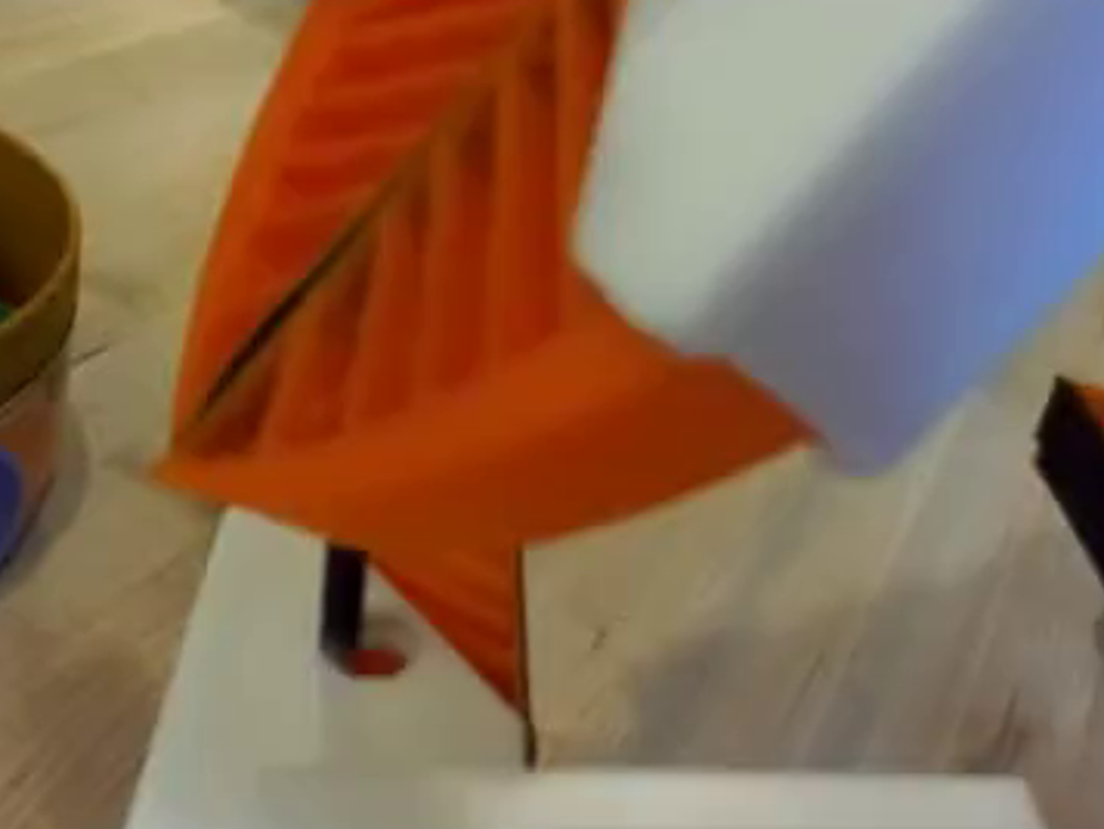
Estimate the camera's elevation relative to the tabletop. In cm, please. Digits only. 27.6
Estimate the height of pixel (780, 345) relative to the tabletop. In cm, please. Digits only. 23.9
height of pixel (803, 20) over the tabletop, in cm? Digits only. 25.6
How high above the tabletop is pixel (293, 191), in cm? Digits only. 21.9
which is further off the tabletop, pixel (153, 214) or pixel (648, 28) pixel (648, 28)
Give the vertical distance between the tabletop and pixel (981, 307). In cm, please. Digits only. 24.2
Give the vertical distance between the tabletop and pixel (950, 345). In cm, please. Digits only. 23.9
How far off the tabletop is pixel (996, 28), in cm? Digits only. 25.9
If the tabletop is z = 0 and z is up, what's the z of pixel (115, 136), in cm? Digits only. 0.0
